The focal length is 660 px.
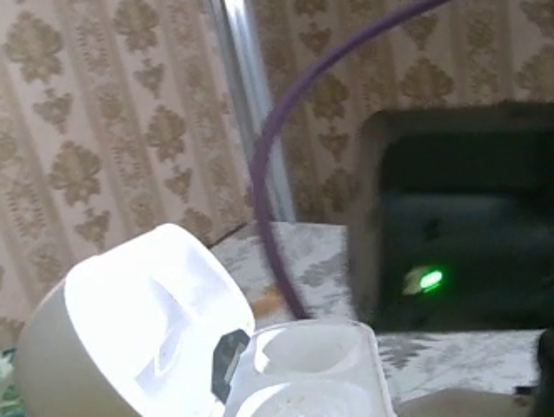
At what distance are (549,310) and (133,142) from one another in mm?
649

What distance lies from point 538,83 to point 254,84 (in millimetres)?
372

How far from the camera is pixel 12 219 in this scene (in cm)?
66.1

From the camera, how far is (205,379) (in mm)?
71

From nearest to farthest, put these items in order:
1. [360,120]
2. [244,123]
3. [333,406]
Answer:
1. [333,406]
2. [360,120]
3. [244,123]

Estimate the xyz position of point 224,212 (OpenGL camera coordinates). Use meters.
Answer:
(-0.072, -0.006, -0.910)

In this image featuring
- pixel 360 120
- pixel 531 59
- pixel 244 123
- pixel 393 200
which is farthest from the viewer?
pixel 244 123

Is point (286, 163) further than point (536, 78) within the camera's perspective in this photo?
Yes

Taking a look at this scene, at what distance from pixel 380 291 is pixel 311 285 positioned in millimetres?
523

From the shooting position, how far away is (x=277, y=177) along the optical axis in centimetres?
94.4

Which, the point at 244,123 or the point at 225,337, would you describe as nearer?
the point at 225,337

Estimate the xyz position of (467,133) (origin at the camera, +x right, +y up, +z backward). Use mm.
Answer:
(54, 21, -183)

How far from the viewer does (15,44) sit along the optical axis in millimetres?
661

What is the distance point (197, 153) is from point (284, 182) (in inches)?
5.83

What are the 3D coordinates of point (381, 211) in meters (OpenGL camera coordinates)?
(0.030, -0.001, -0.185)

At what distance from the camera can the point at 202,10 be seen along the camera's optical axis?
0.864 m

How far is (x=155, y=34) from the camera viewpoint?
803mm

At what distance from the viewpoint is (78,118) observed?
72.0 centimetres

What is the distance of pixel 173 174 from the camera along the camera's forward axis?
2.734ft

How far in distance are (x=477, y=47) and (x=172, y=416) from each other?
724 millimetres

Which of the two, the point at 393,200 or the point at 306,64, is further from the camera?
the point at 306,64

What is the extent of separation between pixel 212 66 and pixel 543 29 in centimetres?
41.8

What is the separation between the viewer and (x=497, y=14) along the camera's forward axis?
691 mm
